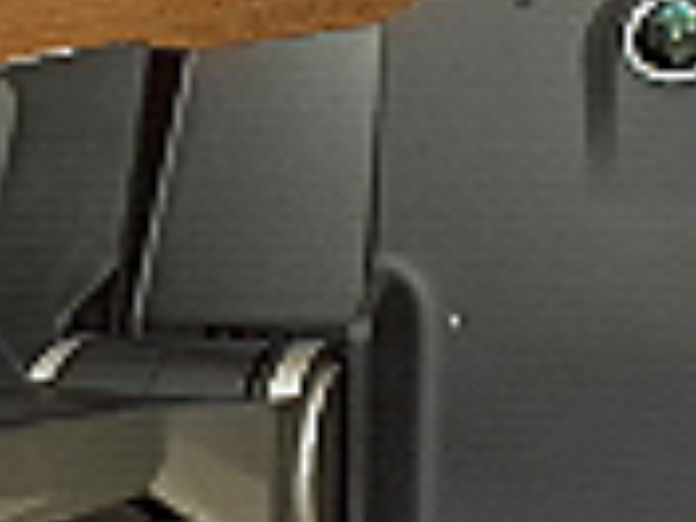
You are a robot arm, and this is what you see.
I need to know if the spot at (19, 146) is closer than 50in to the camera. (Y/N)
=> Y
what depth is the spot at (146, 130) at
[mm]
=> Approx. 529mm
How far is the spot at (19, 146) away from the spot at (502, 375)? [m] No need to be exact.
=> Approx. 0.41m
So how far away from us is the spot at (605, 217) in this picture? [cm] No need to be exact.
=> Approx. 41cm
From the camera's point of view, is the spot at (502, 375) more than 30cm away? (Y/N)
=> Y
